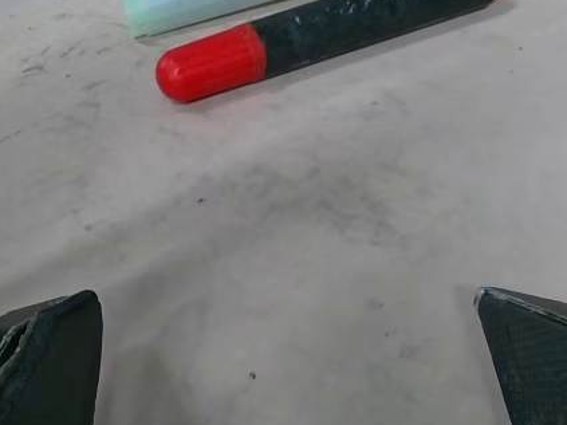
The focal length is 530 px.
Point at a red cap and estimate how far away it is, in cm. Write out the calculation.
Position in the image: (224, 62)
Edge pixels: (158, 83), (263, 48)
Size in the image = sqrt((263 - 158)^2 + (83 - 48)^2) = 111 px
True size ≈ 3.3 cm
Distance = focal length * true size / size in the image = 530 * 3.3 / 111 = 15.8 cm
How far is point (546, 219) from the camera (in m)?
0.121
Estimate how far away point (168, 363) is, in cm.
10.6
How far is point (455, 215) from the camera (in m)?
0.123
